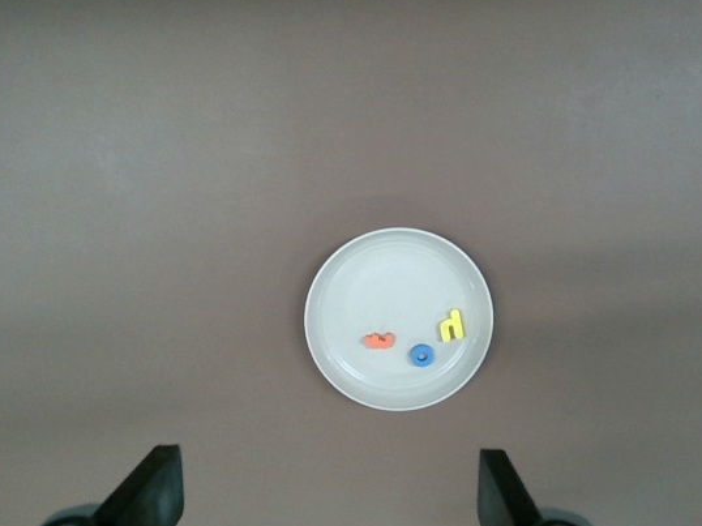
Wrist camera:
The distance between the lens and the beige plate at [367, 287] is 21.4 inches.
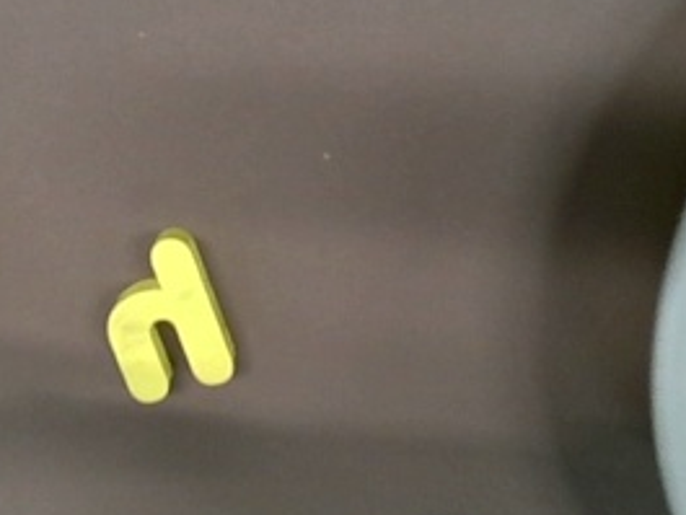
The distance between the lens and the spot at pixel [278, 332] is 8.5 inches.
